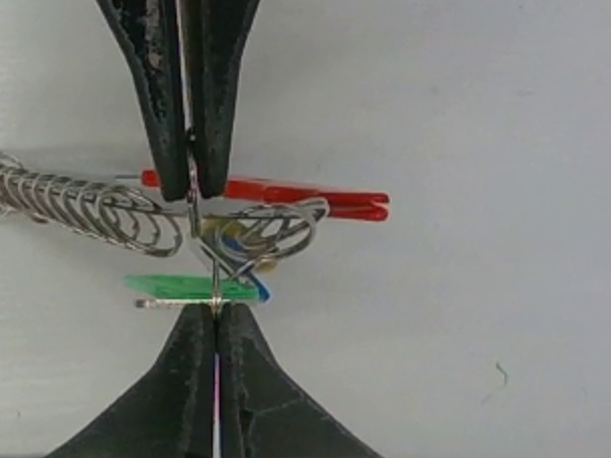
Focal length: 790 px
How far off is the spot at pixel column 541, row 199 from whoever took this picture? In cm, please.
35.4 cm
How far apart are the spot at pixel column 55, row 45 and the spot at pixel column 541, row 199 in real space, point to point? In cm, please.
21.5 cm
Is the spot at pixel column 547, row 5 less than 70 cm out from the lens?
Yes
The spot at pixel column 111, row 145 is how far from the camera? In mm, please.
292 mm
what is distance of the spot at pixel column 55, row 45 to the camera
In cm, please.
28.6 cm
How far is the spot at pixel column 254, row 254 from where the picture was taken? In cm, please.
17.2 cm
